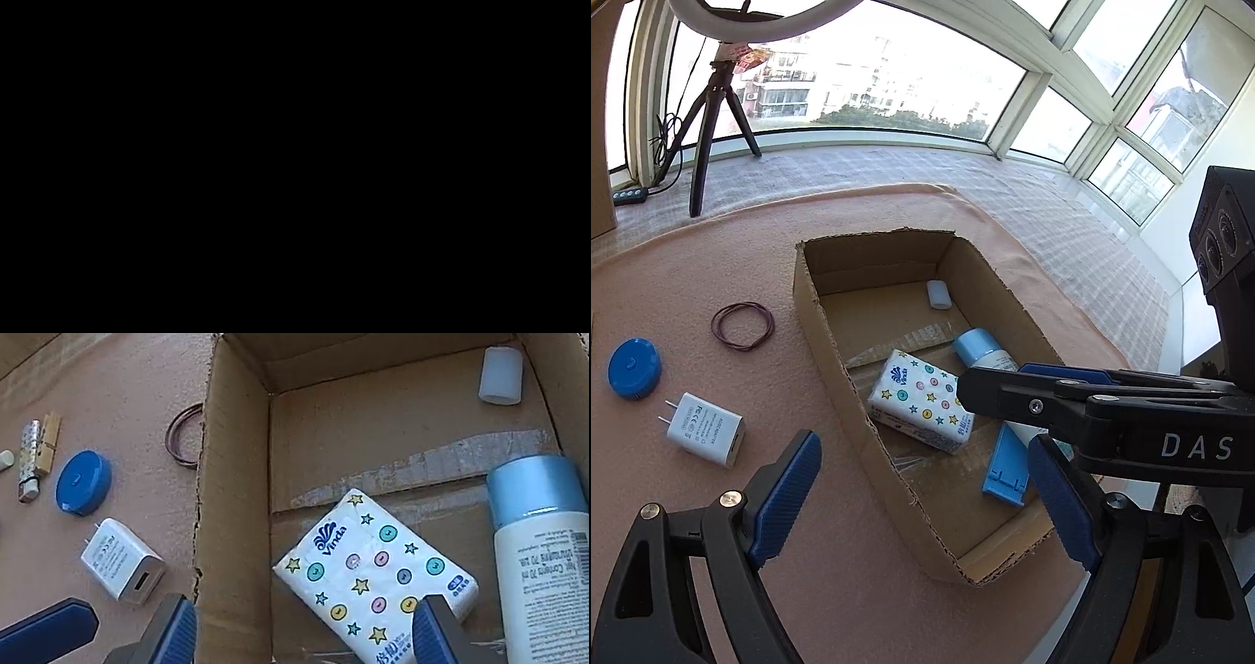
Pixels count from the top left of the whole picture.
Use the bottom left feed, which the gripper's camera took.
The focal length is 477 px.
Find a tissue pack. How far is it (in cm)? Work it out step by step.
Location: (372, 582)
Edges: (333, 631), (425, 539)
Apparent size = √((425 − 333)² + (631 − 539)²) = 130 px
Actual size ≈ 5.3 cm
Distance from the camera = focal length × actual size / apparent size = 477 × 5.3 / 130 = 19.4 cm
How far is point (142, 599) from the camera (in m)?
0.266
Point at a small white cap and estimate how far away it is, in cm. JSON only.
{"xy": [501, 376], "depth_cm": 22.1}
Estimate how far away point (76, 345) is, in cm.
43.2
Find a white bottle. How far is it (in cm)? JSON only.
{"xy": [557, 586], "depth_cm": 15.6}
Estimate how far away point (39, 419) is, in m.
0.399
